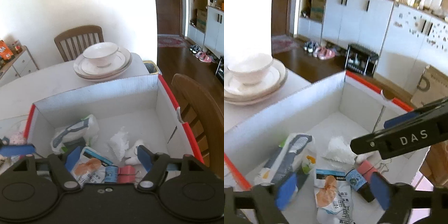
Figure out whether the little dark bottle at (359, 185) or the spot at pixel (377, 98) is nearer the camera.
the little dark bottle at (359, 185)
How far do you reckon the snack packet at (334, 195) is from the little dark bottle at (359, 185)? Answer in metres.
around 0.045 metres
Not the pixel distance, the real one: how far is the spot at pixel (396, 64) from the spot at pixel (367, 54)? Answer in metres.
around 0.341 metres
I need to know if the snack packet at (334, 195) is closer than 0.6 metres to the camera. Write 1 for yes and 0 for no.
1
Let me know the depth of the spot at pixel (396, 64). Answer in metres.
around 1.870 metres
